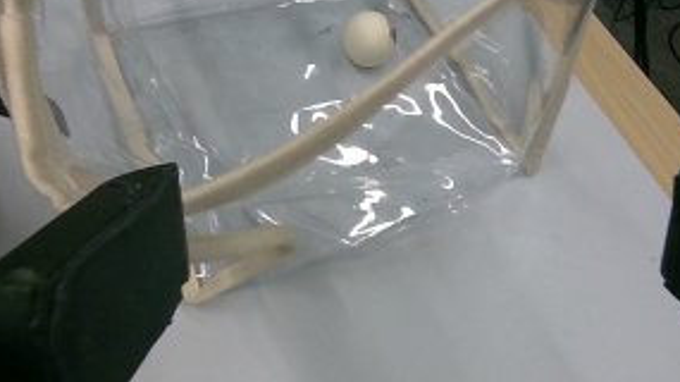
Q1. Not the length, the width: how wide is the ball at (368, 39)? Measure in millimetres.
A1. About 38 millimetres.

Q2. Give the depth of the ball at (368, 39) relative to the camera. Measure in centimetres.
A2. About 36.8 centimetres.

